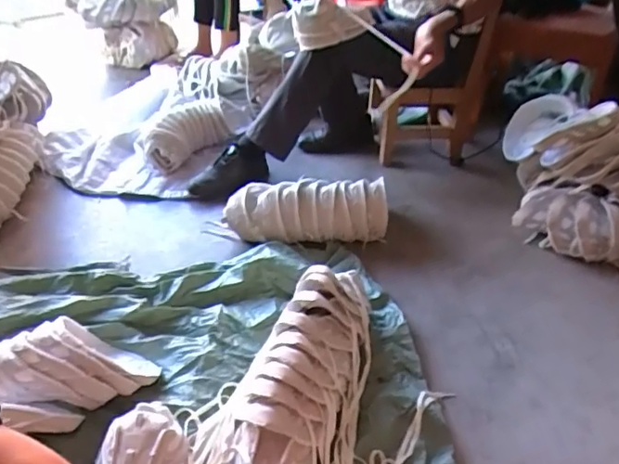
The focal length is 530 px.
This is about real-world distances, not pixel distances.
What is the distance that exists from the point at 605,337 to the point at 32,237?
4.523 ft

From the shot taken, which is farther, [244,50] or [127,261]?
[244,50]

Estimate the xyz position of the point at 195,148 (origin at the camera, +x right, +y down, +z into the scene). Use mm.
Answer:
(-379, -276, 1756)

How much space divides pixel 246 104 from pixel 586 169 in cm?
111.7

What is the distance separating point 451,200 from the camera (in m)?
1.49

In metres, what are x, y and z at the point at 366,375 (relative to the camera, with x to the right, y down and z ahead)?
(0.111, 0.282, 1.046)

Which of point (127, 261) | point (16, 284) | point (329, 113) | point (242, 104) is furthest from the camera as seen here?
point (242, 104)

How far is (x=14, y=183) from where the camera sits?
4.492 ft

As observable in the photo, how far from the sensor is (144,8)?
1829 mm

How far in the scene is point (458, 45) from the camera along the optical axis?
4.485 ft

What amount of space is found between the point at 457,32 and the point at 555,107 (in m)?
0.31

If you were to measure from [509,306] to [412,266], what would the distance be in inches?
9.33

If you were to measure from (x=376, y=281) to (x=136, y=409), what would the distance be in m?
0.61

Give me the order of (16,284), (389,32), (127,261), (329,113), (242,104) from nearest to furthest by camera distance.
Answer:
1. (16,284)
2. (127,261)
3. (389,32)
4. (329,113)
5. (242,104)

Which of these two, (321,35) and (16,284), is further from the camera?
(321,35)

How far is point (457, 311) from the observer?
1.18 meters

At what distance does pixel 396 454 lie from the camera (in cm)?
91.6

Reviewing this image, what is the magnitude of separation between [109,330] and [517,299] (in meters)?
0.90

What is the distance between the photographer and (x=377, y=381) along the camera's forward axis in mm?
1046

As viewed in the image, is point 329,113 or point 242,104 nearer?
point 329,113

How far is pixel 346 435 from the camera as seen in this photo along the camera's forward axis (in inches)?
36.90

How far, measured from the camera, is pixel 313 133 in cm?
167.5

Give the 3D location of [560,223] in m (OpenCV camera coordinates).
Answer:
(0.585, -0.021, 1.253)
